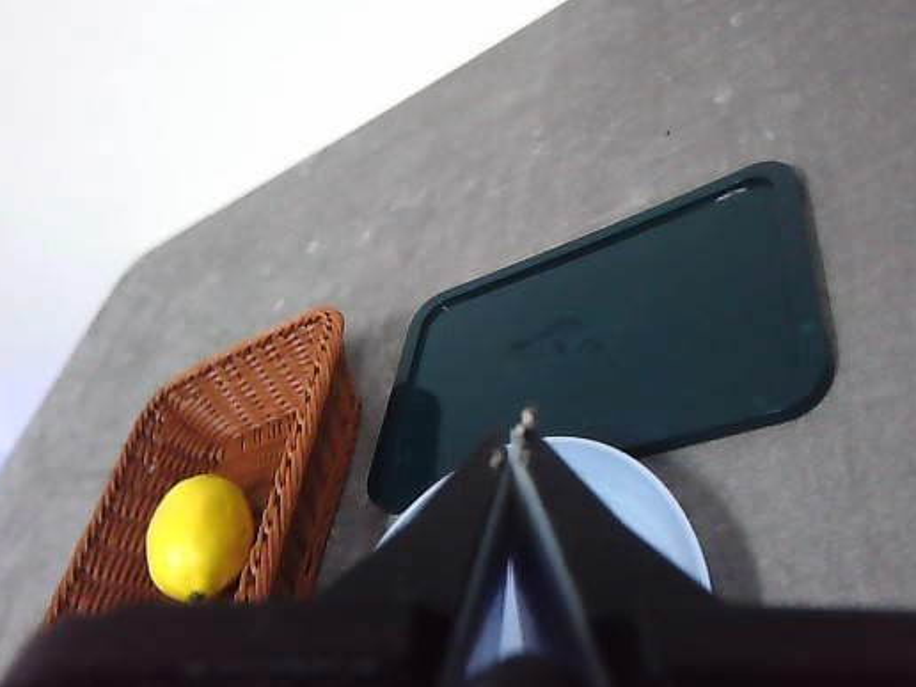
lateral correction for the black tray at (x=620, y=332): right
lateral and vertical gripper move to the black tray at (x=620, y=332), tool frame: right 5.8 cm; down 10.2 cm
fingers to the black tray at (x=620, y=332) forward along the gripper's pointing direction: 28.6 cm
